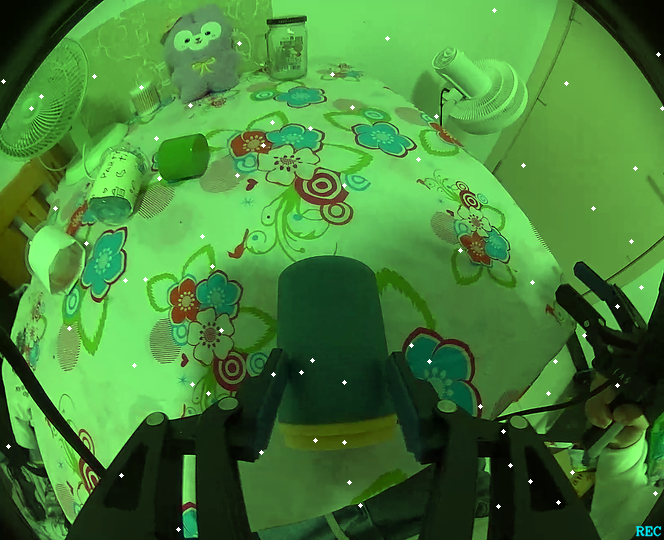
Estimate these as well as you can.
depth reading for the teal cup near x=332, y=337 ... 12.3 cm
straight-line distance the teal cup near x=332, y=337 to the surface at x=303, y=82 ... 47.3 cm
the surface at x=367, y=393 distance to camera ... 11.4 cm
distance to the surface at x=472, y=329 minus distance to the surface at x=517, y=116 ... -23.2 cm
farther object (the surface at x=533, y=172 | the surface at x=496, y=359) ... the surface at x=533, y=172
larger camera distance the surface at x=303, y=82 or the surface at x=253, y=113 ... the surface at x=303, y=82
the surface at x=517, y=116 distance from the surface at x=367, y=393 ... 75.4 cm
